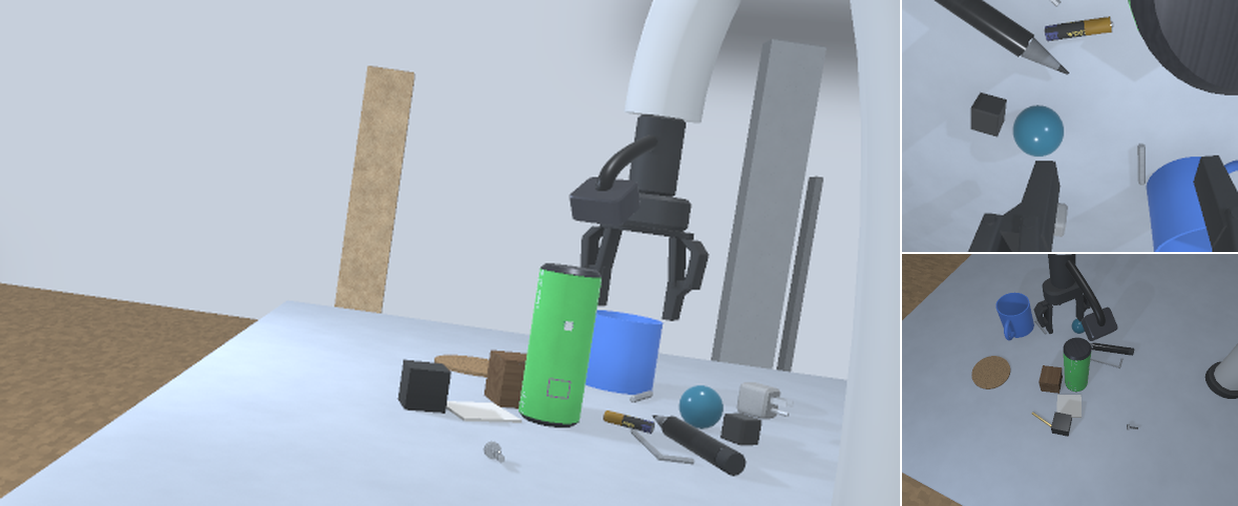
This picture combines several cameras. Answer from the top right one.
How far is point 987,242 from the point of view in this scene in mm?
92

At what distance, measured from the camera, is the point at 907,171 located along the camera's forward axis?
1.050ft

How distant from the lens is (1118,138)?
9.57 inches

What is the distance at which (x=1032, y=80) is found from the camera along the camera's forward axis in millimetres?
214

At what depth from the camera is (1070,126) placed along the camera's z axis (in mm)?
239

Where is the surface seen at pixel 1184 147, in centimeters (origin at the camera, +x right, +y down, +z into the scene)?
(10.4, 2.2, 24.5)

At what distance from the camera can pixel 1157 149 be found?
0.814 ft

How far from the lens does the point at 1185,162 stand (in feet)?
0.814

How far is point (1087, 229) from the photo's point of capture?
0.352m

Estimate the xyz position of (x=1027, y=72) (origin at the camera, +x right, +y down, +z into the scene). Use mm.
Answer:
(-32, -39, 210)

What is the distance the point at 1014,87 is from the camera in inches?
8.65

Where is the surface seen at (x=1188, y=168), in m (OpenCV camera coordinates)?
(0.107, 0.041, 0.243)
